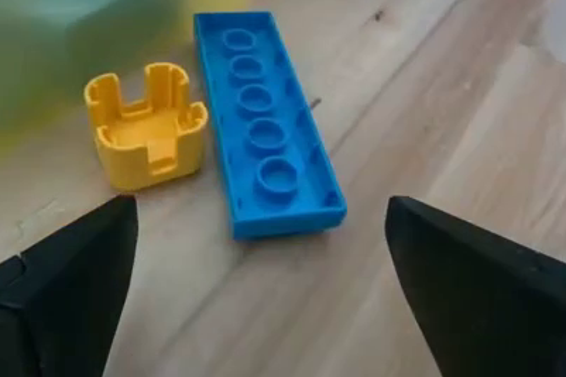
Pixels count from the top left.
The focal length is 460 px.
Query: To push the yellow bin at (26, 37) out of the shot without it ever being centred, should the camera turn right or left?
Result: right
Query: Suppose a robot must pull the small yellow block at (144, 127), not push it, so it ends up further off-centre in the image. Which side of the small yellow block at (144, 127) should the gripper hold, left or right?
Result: left
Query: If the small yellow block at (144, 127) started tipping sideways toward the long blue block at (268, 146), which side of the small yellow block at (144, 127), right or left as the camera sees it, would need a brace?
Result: right
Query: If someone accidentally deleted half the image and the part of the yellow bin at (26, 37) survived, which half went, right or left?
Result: right
